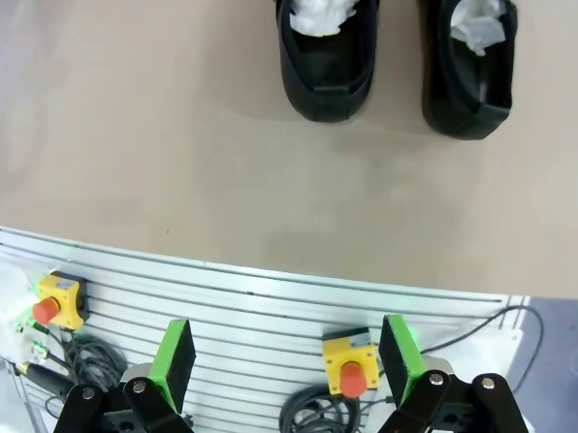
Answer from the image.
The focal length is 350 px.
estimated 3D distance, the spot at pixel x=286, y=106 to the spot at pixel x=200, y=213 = 13.6 centimetres.
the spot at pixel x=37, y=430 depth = 62.3 centimetres.
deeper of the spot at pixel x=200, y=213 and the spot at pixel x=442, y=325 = The spot at pixel x=442, y=325.
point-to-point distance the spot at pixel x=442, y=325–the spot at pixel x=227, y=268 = 34.1 centimetres.
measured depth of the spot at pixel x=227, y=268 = 50.1 centimetres.
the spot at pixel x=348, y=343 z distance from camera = 47.3 centimetres.
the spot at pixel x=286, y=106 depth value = 32.0 centimetres.
